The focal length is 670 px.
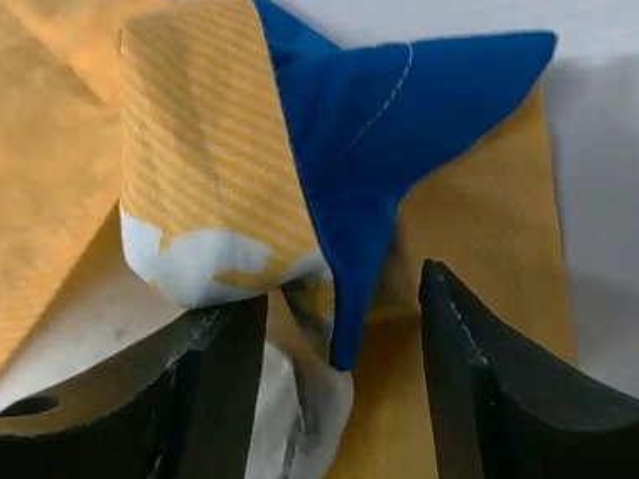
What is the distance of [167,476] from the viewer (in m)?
0.08

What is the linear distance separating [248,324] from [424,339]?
39 millimetres

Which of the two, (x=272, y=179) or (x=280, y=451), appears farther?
(x=280, y=451)

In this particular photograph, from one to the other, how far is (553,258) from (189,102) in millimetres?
105

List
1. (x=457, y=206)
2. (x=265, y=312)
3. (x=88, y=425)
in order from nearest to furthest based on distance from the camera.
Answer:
(x=88, y=425) → (x=265, y=312) → (x=457, y=206)

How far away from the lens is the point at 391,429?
18.0cm

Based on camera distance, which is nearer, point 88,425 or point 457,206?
point 88,425

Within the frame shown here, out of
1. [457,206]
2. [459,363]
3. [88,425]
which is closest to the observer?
[88,425]

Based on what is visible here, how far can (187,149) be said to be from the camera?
0.12 metres

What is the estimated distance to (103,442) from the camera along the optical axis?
0.195ft

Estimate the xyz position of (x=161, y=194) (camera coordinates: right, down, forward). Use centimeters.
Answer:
(-2.7, -0.8, 11.5)

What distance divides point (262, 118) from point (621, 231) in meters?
0.10

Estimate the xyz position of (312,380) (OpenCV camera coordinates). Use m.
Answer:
(-0.001, 0.032, 0.155)

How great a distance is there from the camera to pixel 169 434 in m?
0.08

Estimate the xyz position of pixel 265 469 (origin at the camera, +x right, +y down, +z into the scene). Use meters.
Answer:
(-0.012, 0.051, 0.156)

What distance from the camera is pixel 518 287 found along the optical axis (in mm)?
174

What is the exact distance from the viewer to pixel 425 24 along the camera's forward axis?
213mm

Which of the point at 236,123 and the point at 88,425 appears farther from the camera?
the point at 236,123

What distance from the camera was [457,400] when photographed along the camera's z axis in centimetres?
8.5

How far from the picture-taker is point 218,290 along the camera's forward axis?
0.386 feet

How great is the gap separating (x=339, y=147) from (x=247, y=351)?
68mm

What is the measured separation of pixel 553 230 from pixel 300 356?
75 mm

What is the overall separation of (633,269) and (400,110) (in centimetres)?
7.2
